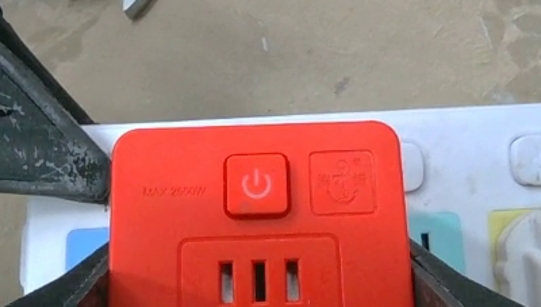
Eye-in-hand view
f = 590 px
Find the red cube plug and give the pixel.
(x=256, y=273)
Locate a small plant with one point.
This photo doesn't show any small plant.
